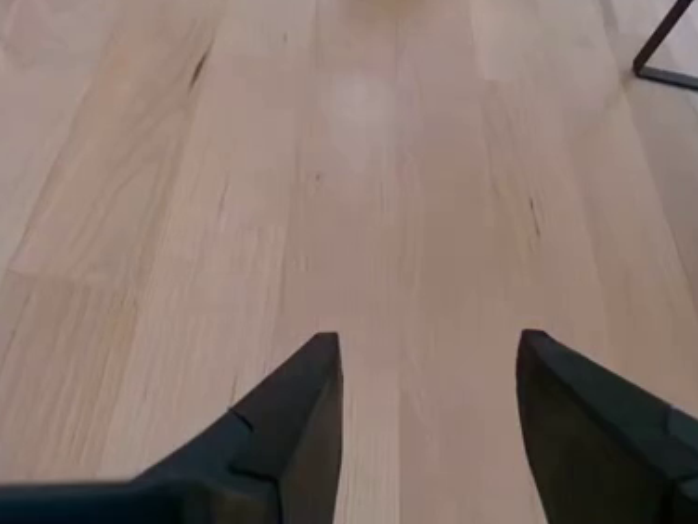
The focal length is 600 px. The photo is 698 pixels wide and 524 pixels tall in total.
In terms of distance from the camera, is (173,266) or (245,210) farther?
(245,210)

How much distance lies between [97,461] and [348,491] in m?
0.077

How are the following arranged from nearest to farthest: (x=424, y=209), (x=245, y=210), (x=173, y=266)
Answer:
(x=173, y=266) < (x=245, y=210) < (x=424, y=209)

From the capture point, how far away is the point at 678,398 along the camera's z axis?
24.0 centimetres

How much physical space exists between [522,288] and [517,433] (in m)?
0.065

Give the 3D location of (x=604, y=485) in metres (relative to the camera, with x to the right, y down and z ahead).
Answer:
(0.031, 0.027, 0.072)

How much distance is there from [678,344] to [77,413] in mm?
237

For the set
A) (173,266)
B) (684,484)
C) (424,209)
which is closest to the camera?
(684,484)

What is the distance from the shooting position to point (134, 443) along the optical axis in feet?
0.616

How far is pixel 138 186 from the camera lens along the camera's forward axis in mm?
243

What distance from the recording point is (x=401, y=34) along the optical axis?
34.0 cm

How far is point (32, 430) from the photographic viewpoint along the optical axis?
0.603ft

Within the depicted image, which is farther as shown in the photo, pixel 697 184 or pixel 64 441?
pixel 697 184

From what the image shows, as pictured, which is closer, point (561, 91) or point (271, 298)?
point (271, 298)

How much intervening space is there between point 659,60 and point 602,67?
0.169ft

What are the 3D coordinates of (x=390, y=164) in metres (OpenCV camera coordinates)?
(0.020, -0.045, 0.279)

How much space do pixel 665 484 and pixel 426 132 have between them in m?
0.253

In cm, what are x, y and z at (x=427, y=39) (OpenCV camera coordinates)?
(4.5, -12.6, 34.2)

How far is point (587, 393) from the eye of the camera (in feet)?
0.259

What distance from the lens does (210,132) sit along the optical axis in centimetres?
26.7

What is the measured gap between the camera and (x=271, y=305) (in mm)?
225

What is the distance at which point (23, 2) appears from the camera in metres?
0.289

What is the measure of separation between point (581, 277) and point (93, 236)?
0.203 metres
